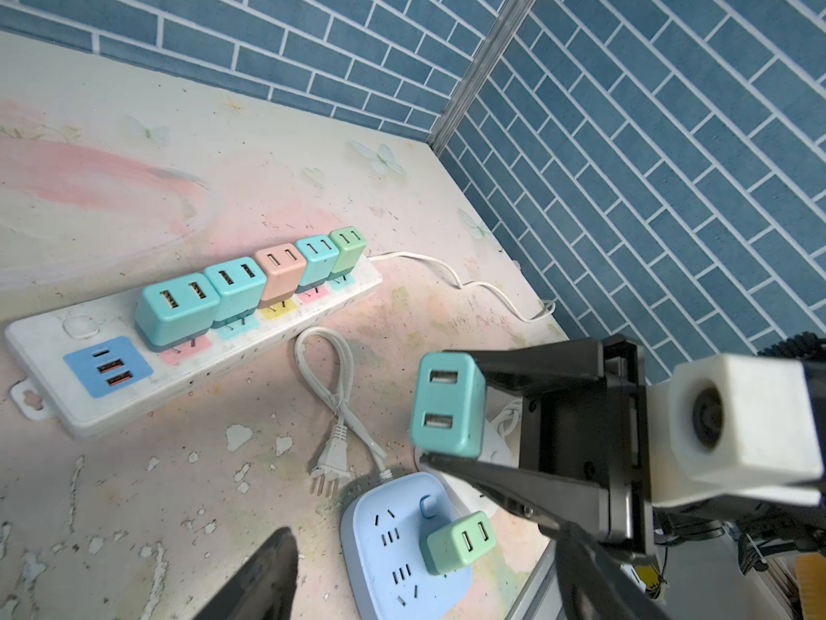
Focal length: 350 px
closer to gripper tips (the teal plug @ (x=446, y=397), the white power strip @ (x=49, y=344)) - The teal plug.
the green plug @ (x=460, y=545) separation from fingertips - 18.6 centimeters.
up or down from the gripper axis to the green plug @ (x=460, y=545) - Down.
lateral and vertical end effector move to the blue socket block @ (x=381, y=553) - 3.0 centimeters to the left; 16.7 centimeters down.
